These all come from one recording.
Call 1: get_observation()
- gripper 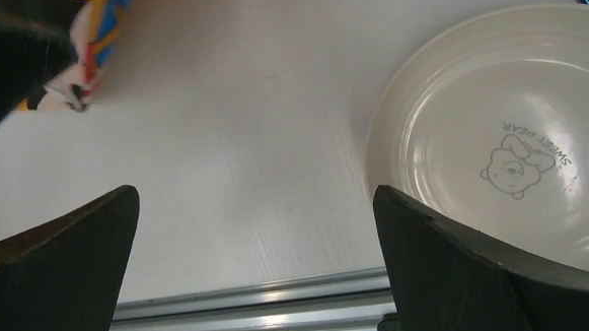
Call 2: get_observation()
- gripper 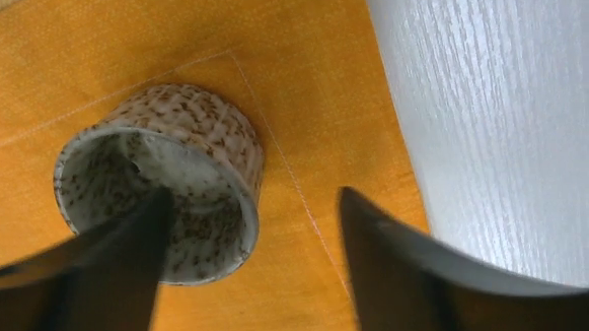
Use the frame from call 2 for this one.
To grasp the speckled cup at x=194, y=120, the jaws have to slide left.
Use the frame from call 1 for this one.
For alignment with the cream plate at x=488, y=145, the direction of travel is right.
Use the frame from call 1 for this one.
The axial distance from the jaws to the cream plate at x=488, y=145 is 9 cm.
